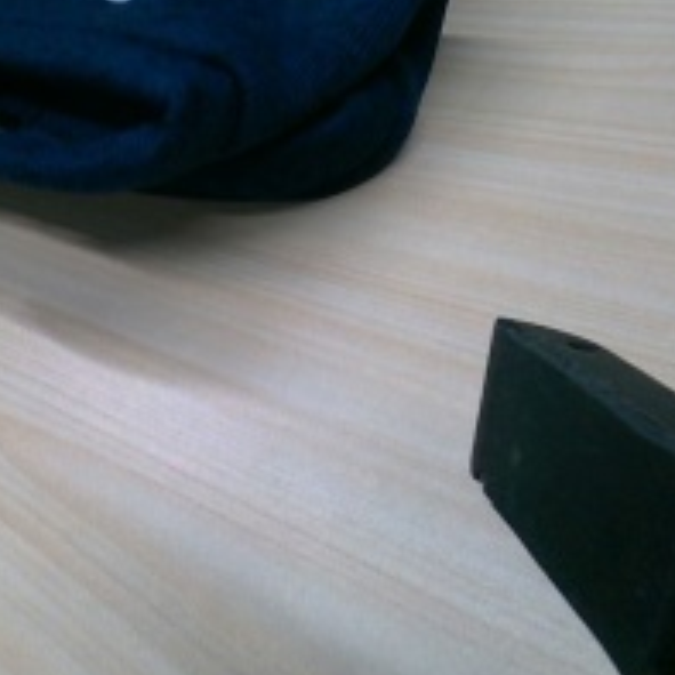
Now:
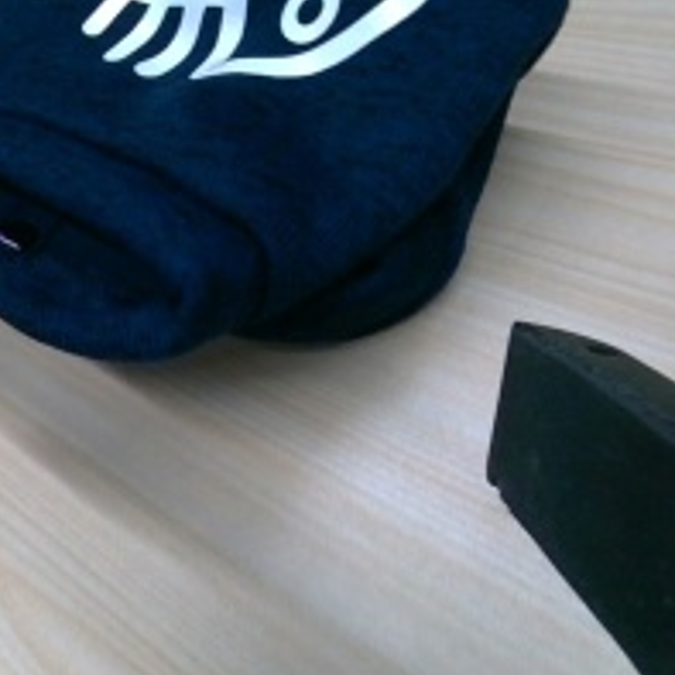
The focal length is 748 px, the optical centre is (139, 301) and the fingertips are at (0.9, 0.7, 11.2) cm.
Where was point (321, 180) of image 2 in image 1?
[285, 37]
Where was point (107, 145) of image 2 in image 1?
[87, 28]
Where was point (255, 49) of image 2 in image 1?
out of view
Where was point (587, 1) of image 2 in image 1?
out of view
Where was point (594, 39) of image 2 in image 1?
out of view
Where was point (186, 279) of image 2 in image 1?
[170, 90]
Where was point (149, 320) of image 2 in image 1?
[136, 135]
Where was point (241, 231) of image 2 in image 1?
[216, 66]
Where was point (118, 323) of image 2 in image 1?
[107, 144]
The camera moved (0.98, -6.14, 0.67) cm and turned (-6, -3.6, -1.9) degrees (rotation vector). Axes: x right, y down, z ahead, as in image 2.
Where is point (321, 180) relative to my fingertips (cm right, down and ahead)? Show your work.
Match in image 1: (285, 37)
Lens distortion: small
Without the rotation = (285, 37) rotated by (6, 3.6, 1.9) degrees = (353, -53)
Shift in y = -53 - 180 = -233 px
Pixels from centre = -53 - 301 = -354 px
Depth = (focal length * move down - pixels from centre * move ahead) / shift = (748 * (-6.14) - (-354) * 0.67) / (-233) = (-4592.72 - (-237.18)) / (-233) = -4355.54 / (-233) = 18.7 cm
Right of the camera = (x - centre x) * depth / focal length = (321 - 139) * 18.7 / 748 = 4.5 cm
Down from the camera = (y - centre y) * depth / focal length = (180 - 301) * 18.7 / 748 = -3.0 cm
Offset = (right, down, depth) - fingertips = (4.5, -3.0, 18.7) - (0.9, 0.7, 11.2) = (3.6, -3.7, 7.5) cm
Between the fingers? no
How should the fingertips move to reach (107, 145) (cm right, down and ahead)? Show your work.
Match in image 1: (87, 28)
Lens distortion: small
Without the rotation = (87, 28) rotated by (6, 3.6, 1.9) degrees = (144, -65)
Shift in y = -65 - 145 = -210 px
Pixels from centre = -65 - 301 = -366 px
Depth = (focal length * move down - pixels from centre * move ahead) / shift = (748 * (-6.14) - (-366) * 0.67) / (-210) = (-4592.72 - (-245.22)) / (-210) = -4347.5 / (-210) = 20.7 cm
Right of the camera = (x - centre x) * depth / focal length = (107 - 139) * 20.7 / 748 = -0.9 cm
Down from the camera = (y - centre y) * depth / focal length = (145 - 301) * 20.7 / 748 = -4.3 cm
Offset = (right, down, depth) - fingertips = (-0.9, -4.3, 20.7) - (0.9, 0.7, 11.2) = (-1.8, -5.0, 9.5) cm
Between the fingers? no
